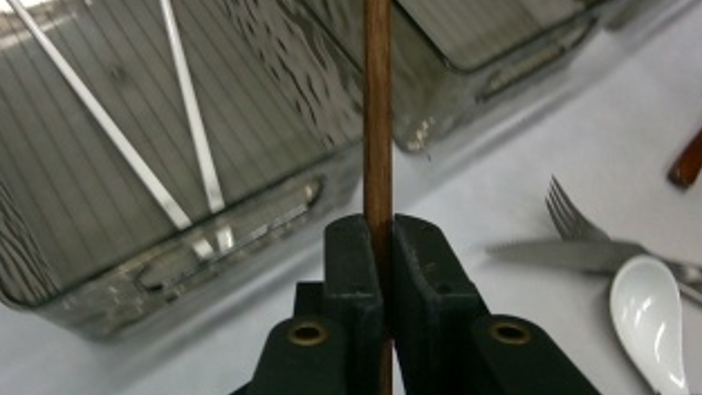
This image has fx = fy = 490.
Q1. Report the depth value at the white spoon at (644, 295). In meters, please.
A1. Roughly 0.255 m.

